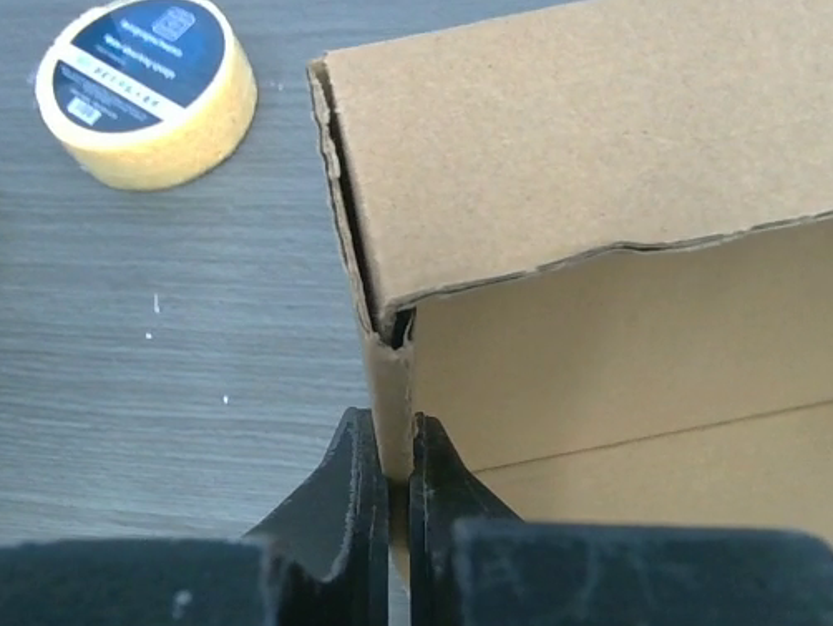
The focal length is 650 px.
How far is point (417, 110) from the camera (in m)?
0.105
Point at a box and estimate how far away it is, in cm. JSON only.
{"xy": [638, 220], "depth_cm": 9.3}
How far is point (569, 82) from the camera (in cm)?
10.6
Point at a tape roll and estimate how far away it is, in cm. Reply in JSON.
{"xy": [143, 85], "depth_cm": 32.7}
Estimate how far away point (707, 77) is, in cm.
10.4
